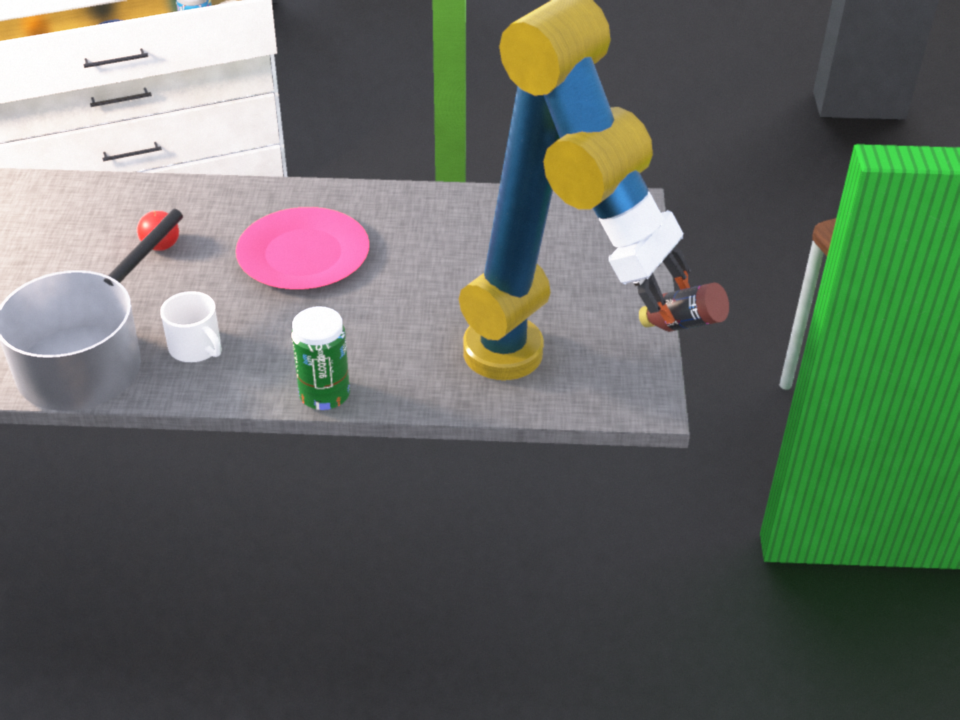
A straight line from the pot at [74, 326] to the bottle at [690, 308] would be 1.02 m long.
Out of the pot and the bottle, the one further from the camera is the pot.
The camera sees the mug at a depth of 2.03 m.
